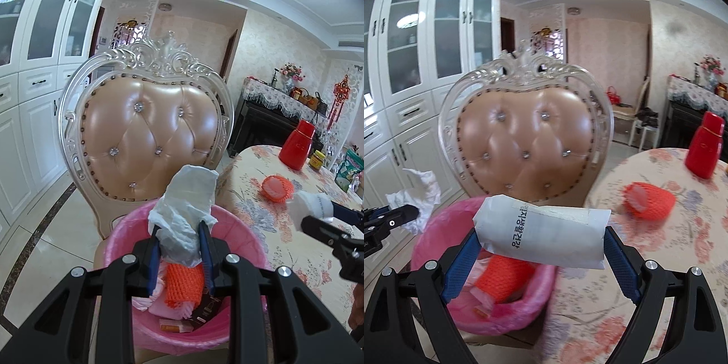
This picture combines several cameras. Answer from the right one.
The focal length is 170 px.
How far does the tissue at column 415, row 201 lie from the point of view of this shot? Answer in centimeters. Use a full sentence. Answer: The depth of the tissue at column 415, row 201 is 14.8 centimeters.
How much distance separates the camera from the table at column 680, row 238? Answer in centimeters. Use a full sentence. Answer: Relative to the camera, the table at column 680, row 238 sits at a depth of 26.7 centimeters.
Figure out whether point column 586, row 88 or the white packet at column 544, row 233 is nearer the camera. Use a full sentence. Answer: Comparing how far the white packet at column 544, row 233 and point column 586, row 88 are from the camera, the nearer is the white packet at column 544, row 233.
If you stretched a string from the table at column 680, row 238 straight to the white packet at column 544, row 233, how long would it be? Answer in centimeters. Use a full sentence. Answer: The segment joining the table at column 680, row 238 and the white packet at column 544, row 233 has a length of 34.0 centimeters.
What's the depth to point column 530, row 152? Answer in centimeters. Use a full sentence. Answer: Measured from the camera, point column 530, row 152 is 49.6 centimeters away.
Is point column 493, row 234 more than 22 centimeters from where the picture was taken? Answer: No.
